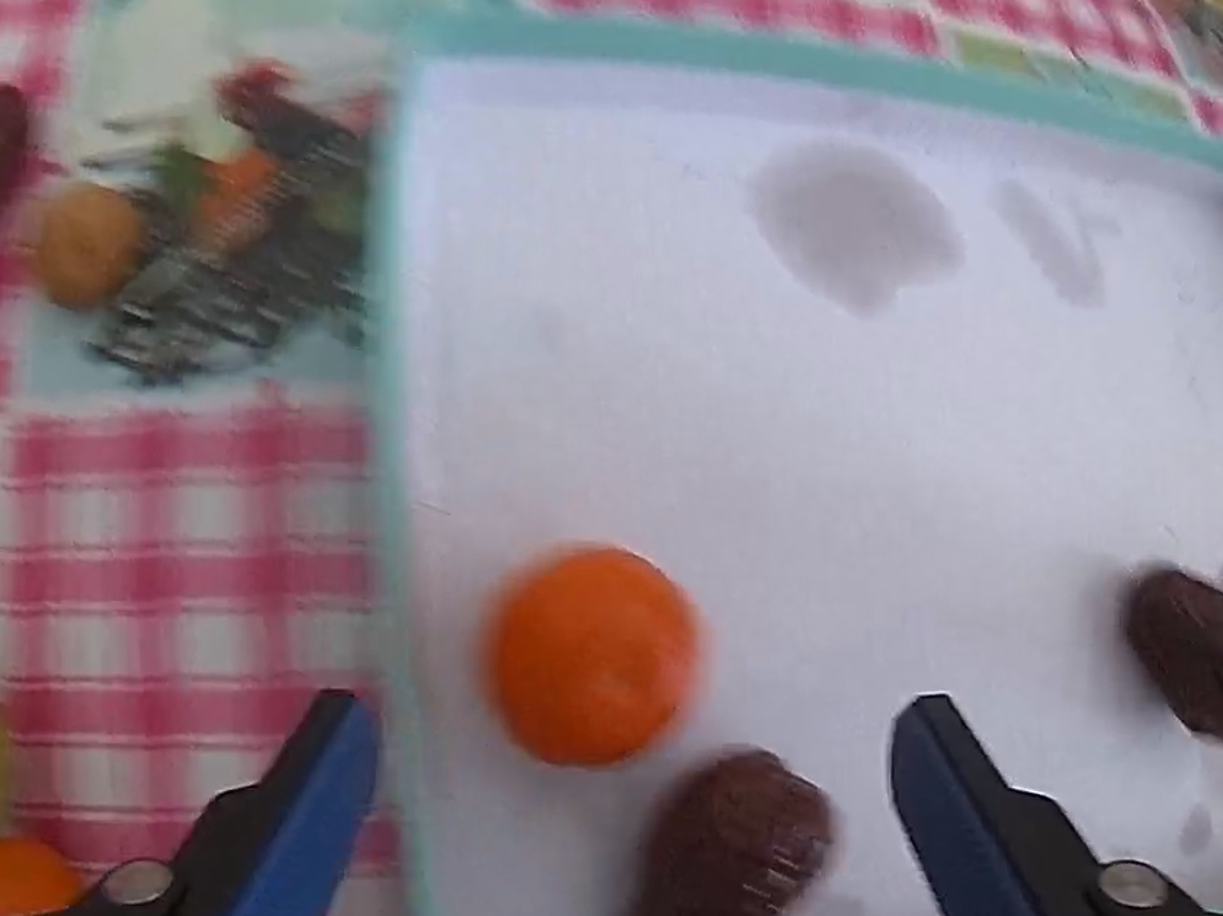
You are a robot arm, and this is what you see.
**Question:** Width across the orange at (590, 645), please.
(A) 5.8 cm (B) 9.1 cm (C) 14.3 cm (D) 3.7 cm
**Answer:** (D) 3.7 cm

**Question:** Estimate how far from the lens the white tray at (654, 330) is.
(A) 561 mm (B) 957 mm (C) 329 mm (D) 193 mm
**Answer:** (D) 193 mm

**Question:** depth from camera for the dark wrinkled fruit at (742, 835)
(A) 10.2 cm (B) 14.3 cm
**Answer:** (B) 14.3 cm

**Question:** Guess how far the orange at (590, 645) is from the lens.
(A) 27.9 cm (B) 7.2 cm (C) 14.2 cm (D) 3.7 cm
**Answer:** (C) 14.2 cm

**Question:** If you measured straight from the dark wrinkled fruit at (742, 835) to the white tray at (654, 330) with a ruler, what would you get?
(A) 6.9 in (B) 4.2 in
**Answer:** (B) 4.2 in

